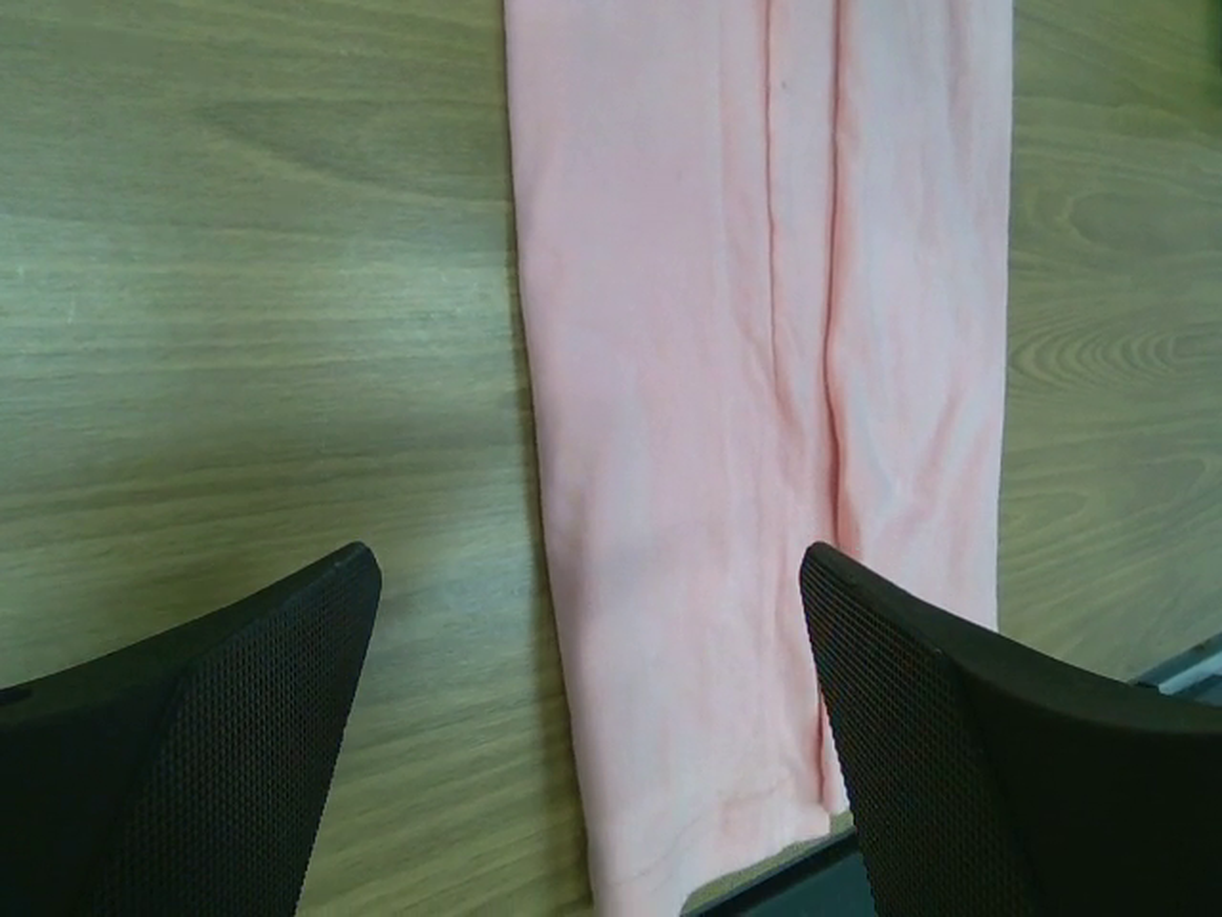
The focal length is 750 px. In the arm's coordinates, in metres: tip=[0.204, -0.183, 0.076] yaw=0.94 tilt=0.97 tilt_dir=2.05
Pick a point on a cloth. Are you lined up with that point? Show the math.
Cloth: at (760, 186)
Where the gripper would land, going straight down: (463, 529)
Offset right in the picture ≈ 0.106 m
Offset up in the picture ≈ 0.108 m
Picture right, in the arm's axes = (cos(yaw), sin(yaw)) = (cos(0.94), sin(0.94)) = (0.590, 0.808)
Picture up, in the arm's axes = (-sin(yaw), cos(yaw)) = (-0.808, 0.590)
Move = offset right × picture right + offset up × picture up = 0.106 × (0.590, 0.808) + 0.108 × (-0.808, 0.590) = (-0.025, 0.149) m
Target = tip + move = (0.204, -0.183) + (-0.025, 0.149) = (0.179, -0.034) m
Distance to move = √((-0.025)² + 0.149²) = 0.151 m
Lined up (within 0.02 m)? 0.151 ≥ 0.02, so no
